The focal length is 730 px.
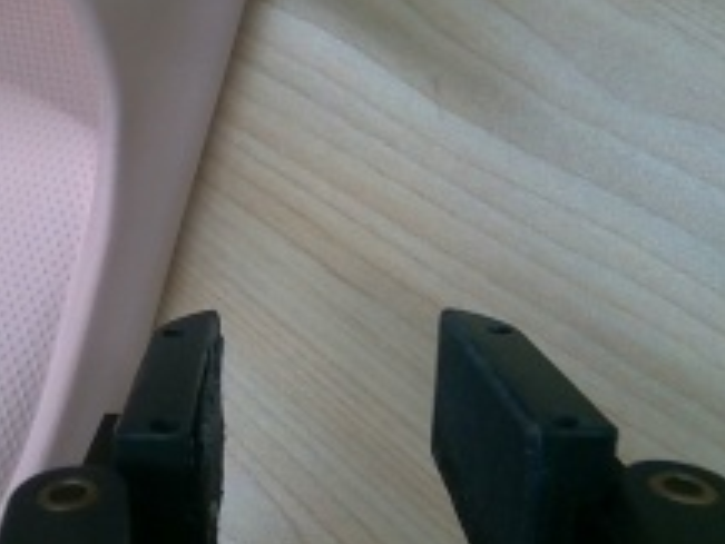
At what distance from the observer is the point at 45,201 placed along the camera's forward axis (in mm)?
139

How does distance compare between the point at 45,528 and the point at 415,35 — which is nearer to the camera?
the point at 45,528

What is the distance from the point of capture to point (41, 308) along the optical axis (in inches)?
5.36

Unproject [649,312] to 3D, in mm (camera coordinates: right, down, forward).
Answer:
(60, 9, 163)

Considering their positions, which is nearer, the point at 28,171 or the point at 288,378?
the point at 28,171

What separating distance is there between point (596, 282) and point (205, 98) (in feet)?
0.30

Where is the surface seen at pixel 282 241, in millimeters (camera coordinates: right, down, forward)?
(-19, -7, 166)

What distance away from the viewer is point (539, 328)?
16.3 centimetres

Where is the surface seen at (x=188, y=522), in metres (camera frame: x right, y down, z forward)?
(-0.018, 0.025, 0.071)

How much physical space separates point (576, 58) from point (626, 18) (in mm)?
14

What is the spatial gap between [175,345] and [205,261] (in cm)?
7.7

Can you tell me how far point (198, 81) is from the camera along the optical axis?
0.15 meters

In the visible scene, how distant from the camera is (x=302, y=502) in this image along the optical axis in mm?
158

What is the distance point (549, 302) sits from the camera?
6.43 inches

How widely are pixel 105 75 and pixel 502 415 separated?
0.09 meters

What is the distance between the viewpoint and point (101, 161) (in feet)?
0.44

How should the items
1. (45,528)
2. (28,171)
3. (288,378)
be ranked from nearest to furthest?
(45,528)
(28,171)
(288,378)

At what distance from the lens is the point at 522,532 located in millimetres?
75

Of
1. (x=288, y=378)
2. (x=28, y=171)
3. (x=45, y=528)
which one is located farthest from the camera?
(x=288, y=378)

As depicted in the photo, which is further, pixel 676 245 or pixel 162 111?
pixel 676 245

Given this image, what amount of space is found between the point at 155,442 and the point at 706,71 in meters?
0.15

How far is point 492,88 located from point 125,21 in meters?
0.08

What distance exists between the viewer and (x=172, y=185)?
150 mm
